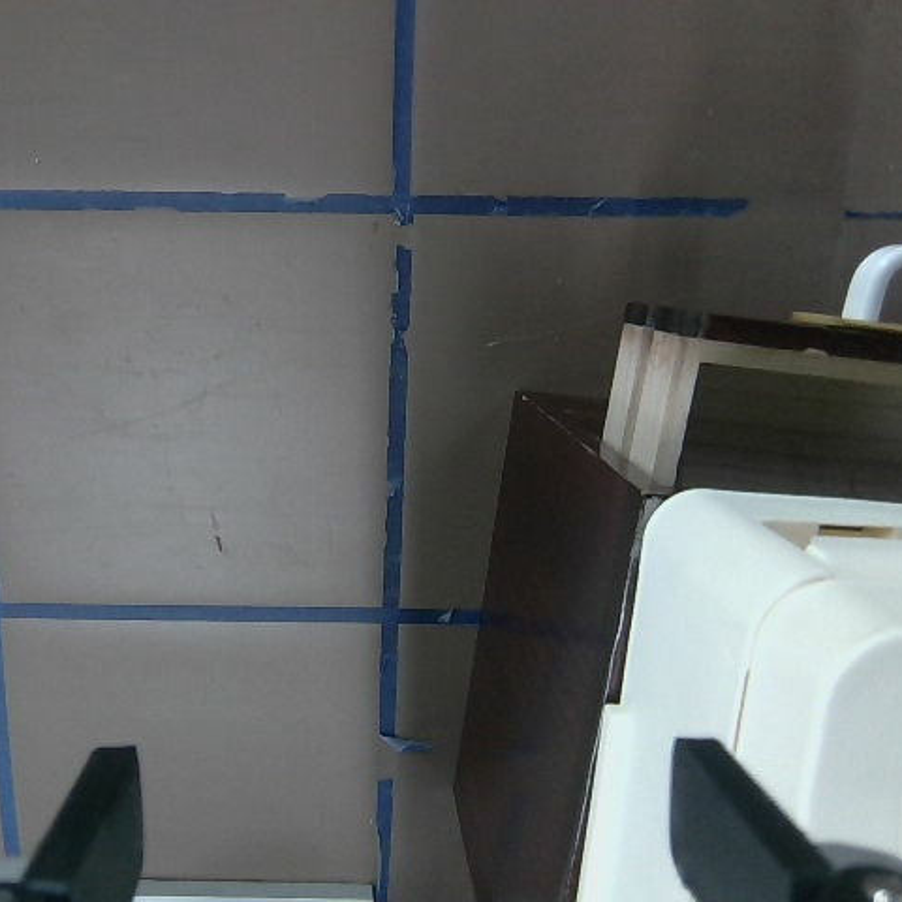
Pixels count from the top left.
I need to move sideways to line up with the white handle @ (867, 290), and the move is 247 mm right.
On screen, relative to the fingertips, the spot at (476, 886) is lower.
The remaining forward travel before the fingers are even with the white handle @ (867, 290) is 282 mm.
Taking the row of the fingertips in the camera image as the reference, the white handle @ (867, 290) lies above it.
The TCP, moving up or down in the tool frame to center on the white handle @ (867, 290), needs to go 107 mm up.
